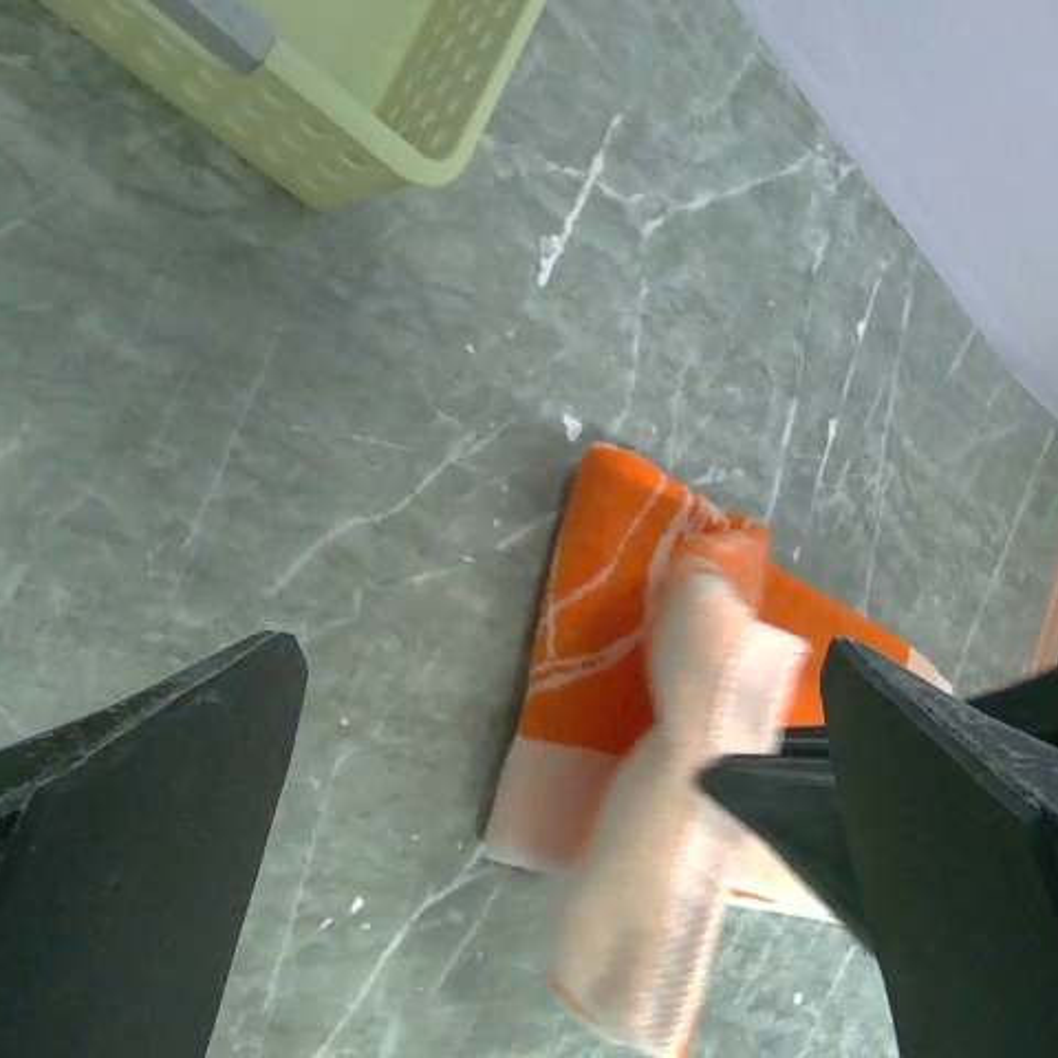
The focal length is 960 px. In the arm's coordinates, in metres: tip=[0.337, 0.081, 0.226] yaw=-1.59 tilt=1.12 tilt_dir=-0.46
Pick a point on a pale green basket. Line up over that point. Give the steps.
Pale green basket: pixel (305, 82)
Spot straight below the gripper: (143, 614)
Offset right in the image ≈ 0.012 m
Offset up in the image ≈ 0.151 m
Image right, in the arm's axes = (cos(yaw), sin(yaw)) = (cos(-1.59), sin(-1.59)) = (-0.019, -1.000)
Image up, in the arm's axes = (-sin(yaw), cos(yaw)) = (1.000, -0.019)
Move = offset right × image right + offset up × image up = 0.012 × (-0.019, -1.000) + 0.151 × (1.000, -0.019) = (0.151, -0.015) m
New position = tip + move = (0.337, 0.081) + (0.151, -0.015) = (0.488, 0.066) m
Distance to move = √(0.151² + (-0.015)²) = 0.152 m
Already lined up (within 0.02 m)? 0.152 ≥ 0.02, so no
